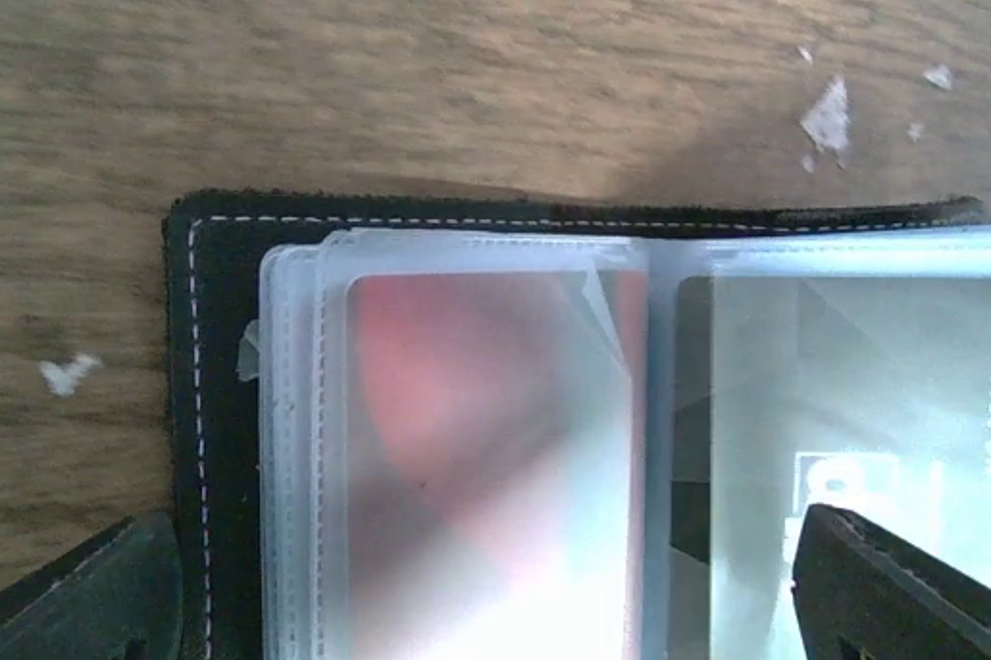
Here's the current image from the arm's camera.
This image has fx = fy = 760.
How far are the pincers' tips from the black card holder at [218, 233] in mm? 54
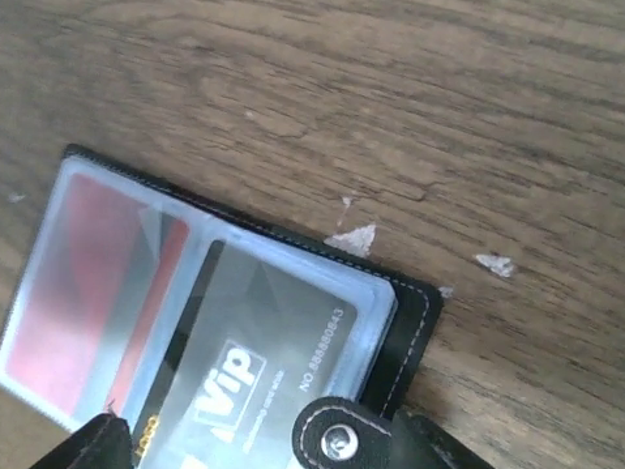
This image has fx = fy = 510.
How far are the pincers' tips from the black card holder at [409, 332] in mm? 72
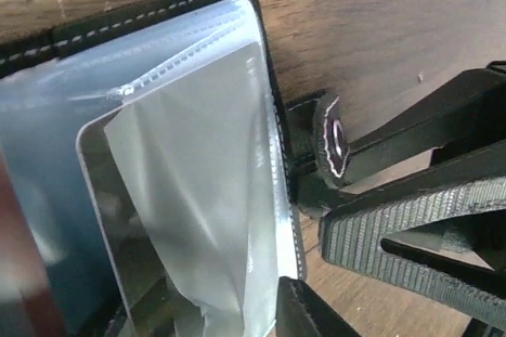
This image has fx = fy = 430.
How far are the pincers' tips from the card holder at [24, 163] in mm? 51
